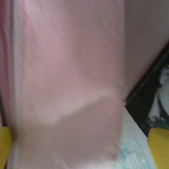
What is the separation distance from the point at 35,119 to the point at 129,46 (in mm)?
145

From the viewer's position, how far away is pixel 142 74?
17.4 centimetres

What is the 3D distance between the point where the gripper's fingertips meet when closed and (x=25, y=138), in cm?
4.3

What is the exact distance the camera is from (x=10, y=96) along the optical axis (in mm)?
96

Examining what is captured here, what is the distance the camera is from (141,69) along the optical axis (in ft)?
0.571

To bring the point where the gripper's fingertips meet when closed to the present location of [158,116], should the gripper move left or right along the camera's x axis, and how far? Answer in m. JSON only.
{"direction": "right", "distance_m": 0.089}

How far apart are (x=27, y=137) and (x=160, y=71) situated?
14.0 centimetres

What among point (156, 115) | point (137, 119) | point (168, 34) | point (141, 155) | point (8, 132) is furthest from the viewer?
point (141, 155)

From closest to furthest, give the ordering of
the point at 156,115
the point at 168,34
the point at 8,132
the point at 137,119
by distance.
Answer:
the point at 8,132
the point at 168,34
the point at 156,115
the point at 137,119

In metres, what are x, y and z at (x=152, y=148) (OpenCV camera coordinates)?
(0.043, 0.041, 0.090)

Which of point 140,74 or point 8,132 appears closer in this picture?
point 8,132

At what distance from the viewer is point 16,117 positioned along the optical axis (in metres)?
0.098

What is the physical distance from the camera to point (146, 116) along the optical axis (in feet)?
0.592

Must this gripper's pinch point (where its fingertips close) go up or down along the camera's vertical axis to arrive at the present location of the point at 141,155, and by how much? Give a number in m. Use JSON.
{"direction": "down", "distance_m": 0.085}

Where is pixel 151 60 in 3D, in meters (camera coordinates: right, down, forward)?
(0.076, -0.027, 0.160)

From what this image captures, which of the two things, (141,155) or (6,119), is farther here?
(141,155)

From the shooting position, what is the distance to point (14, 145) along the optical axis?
10.2 cm

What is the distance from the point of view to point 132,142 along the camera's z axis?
0.242 metres

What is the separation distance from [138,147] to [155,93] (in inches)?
4.73

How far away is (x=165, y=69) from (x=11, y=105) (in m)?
0.143

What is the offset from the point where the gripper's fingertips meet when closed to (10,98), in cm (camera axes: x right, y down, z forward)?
(-5.0, -2.4, 0.2)

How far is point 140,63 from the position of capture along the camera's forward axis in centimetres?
17.4

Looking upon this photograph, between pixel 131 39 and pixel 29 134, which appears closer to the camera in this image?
pixel 29 134

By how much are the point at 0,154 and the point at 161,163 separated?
0.094 m

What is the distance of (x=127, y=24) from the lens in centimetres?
17.8

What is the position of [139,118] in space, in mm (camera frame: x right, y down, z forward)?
(76, 47, 193)

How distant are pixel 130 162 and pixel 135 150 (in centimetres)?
4.4
